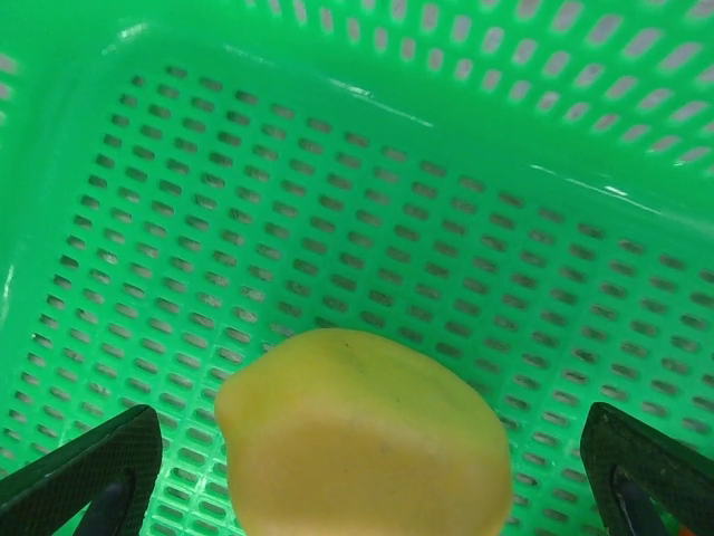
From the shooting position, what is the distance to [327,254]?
4.98 inches

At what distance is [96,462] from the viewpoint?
7.4 centimetres

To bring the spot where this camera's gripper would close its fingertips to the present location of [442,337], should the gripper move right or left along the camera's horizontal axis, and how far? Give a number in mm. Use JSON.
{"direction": "right", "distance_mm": 21}

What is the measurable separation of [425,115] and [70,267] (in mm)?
116

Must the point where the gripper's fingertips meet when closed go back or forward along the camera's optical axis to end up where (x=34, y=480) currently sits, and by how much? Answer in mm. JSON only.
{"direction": "back", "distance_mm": 33}

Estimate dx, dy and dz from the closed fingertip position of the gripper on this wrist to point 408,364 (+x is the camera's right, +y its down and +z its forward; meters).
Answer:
(0.009, -0.012, 0.007)

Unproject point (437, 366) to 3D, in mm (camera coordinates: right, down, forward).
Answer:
(19, 24, 106)

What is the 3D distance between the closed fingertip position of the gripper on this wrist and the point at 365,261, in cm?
4.8

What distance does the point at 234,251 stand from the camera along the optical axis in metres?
0.128

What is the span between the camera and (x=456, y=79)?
0.343ft

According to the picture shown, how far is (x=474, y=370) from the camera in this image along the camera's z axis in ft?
0.410

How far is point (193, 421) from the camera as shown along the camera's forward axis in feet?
0.432

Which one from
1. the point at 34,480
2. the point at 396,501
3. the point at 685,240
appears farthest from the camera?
the point at 685,240

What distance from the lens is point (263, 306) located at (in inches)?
5.06

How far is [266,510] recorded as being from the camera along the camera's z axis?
0.272 feet

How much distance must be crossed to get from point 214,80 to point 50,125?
50 millimetres

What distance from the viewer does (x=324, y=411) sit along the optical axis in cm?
8.6

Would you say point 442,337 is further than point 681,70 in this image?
Yes

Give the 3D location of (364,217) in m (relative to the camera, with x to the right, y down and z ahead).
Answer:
(0.001, -0.015, 0.125)

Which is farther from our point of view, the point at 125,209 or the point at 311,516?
the point at 125,209

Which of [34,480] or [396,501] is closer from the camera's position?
[34,480]

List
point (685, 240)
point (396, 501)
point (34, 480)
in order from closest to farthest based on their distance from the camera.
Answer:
1. point (34, 480)
2. point (396, 501)
3. point (685, 240)

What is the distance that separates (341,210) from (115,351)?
8.2cm

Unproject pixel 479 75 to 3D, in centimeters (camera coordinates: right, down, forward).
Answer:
(2.7, -4.5, 10.1)

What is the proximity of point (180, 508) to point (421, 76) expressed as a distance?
143 mm

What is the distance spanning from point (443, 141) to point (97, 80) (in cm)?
10.3

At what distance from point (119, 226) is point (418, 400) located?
0.102 meters
